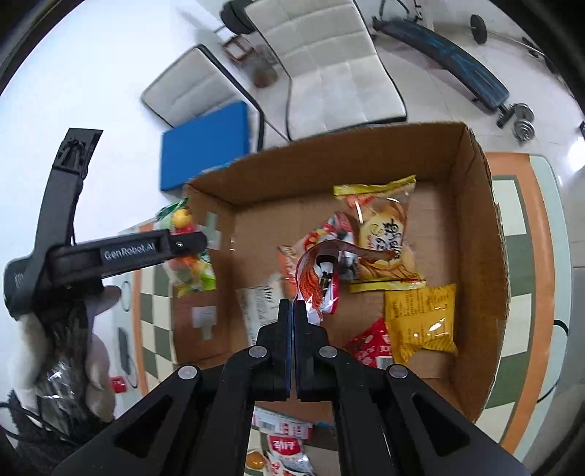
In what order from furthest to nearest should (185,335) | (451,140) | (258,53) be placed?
1. (258,53)
2. (185,335)
3. (451,140)

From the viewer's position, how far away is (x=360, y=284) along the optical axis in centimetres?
25.9

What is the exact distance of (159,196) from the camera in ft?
2.97

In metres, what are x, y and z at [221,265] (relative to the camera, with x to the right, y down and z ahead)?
(-0.113, 0.034, 0.343)

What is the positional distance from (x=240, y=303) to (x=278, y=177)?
7.93 inches

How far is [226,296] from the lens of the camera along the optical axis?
345 millimetres

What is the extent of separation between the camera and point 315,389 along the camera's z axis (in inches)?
2.40

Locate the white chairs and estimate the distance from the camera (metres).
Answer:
(340, 70), 0.742 metres

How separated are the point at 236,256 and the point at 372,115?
65.1 cm

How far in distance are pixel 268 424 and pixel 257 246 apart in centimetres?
30.4

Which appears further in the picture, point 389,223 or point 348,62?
point 348,62

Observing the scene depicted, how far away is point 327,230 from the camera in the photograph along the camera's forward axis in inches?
10.62

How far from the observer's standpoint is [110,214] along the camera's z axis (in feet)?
2.23

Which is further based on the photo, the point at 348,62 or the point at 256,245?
the point at 348,62

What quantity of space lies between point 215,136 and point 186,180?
21.8cm

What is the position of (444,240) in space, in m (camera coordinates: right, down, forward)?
(0.182, -0.004, 0.226)

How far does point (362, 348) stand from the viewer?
226 millimetres

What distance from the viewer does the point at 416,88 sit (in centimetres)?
103.5
